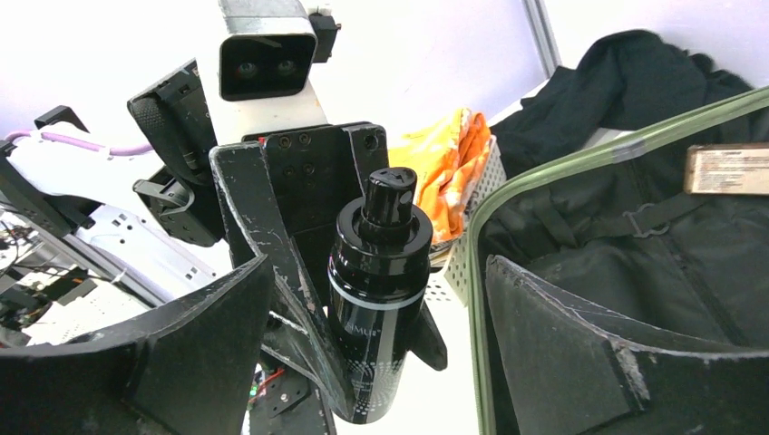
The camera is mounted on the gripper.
**Question:** To approach the black pump bottle at [380, 253] from the side away from the tag at [727, 168], do I come in from the right or left, in the camera view?
**Answer:** left

**Question:** Right or left: which direction should I push the tag at [727, 168] to widen its gap from the photo's centre line?
**Answer:** right

**Question:** If the picture loses rows of pixels from its bottom, does the tag at [727, 168] outlast the black pump bottle at [380, 253]?
**Answer:** yes

**Question:** If you set aside whichever of the tag at [727, 168] and the black pump bottle at [380, 253] is farther from the camera, is the black pump bottle at [380, 253] what remains?
**Answer:** yes

**Question:** Would the camera flash's light be stronger by the time it reached the black pump bottle at [380, 253] than at the tag at [727, 168]?
**Answer:** yes

